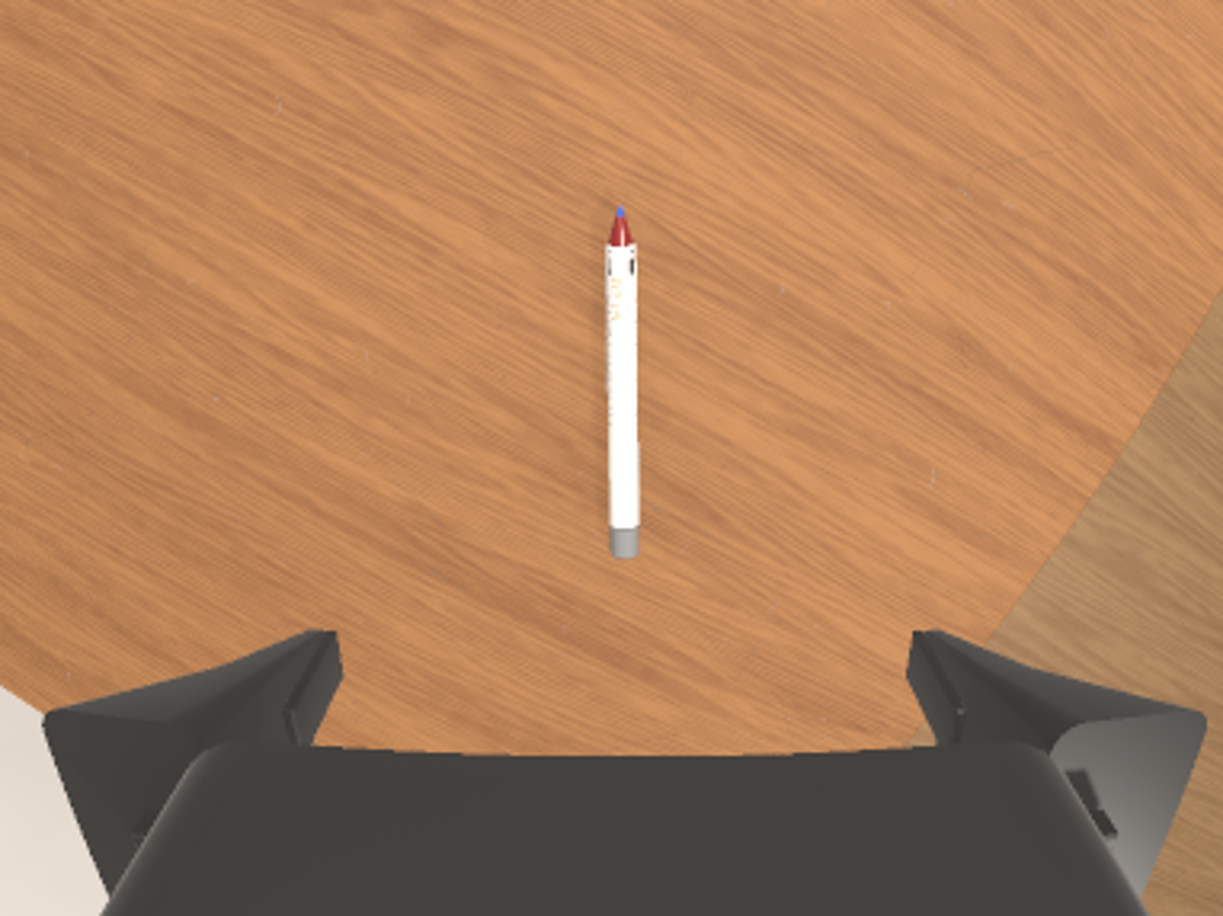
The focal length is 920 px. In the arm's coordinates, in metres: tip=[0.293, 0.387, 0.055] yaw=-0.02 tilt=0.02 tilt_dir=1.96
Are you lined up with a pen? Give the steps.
Pen: at (622, 385)
Where the gripper would land: (629, 416)
Gap right in the image ≈ -0.002 m
Gap up in the image ≈ 0.010 m
Image right, in the arm's axes = (cos(yaw), sin(yaw)) = (cos(-0.02), sin(-0.02)) = (1.000, -0.020)
Image up, in the arm's axes = (-sin(yaw), cos(yaw)) = (0.020, 1.000)
Move = gap right * image right + gap up * image up = -0.002 * (1.000, -0.020) + 0.010 * (0.020, 1.000) = (-0.002, 0.010) m
New position = tip + move = (0.293, 0.387) + (-0.002, 0.010) = (0.291, 0.397) m
Length of the move = sqrt((-0.002)^2 + 0.010^2) = 0.010 m
Lined up (within 0.02 m)? 0.010 < 0.02, so yes
